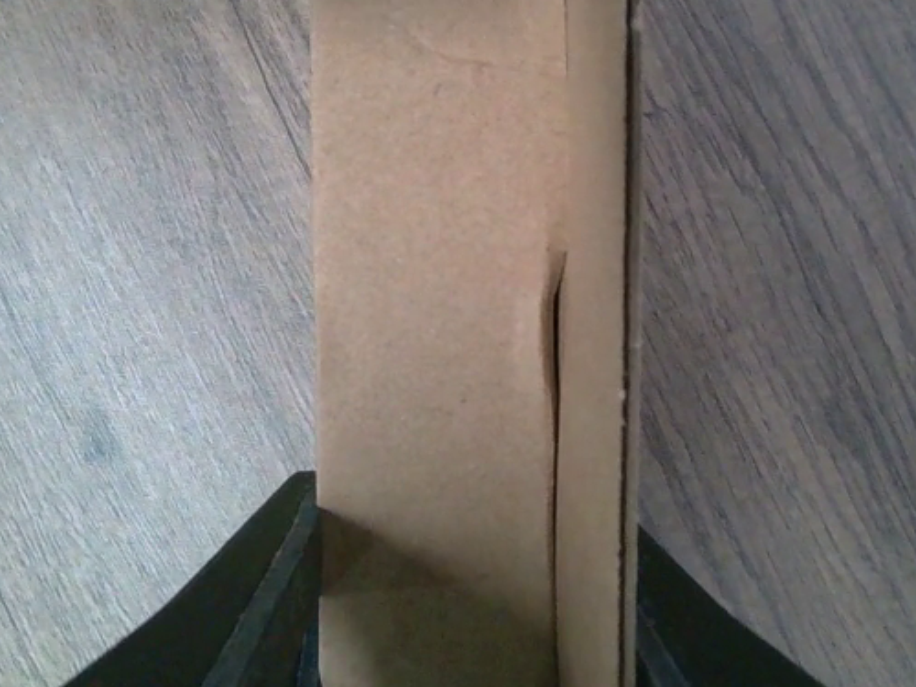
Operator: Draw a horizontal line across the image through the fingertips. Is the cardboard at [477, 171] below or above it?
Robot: Above.
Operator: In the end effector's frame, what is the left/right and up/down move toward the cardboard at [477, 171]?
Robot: Right: 0.4 centimeters, then up: 4.6 centimeters.
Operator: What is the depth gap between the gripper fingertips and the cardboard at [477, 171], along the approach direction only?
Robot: 0.6 centimeters.
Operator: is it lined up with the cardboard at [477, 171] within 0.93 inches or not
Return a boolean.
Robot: False
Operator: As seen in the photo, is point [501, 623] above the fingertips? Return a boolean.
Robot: False.
